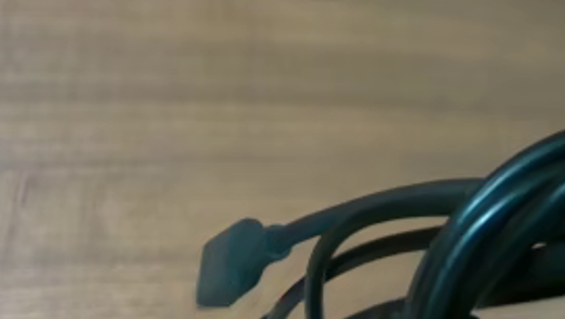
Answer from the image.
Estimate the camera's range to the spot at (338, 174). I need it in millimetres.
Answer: 409
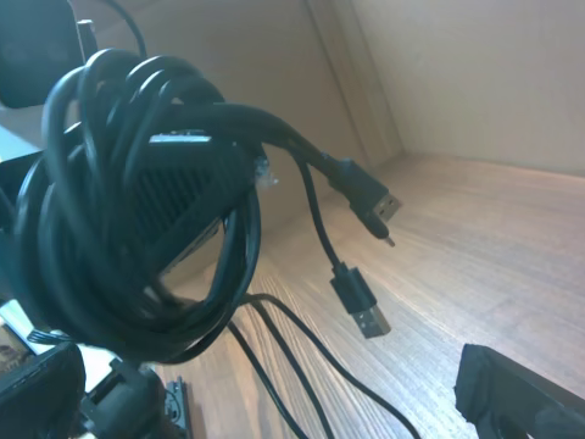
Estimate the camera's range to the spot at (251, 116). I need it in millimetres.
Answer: 129
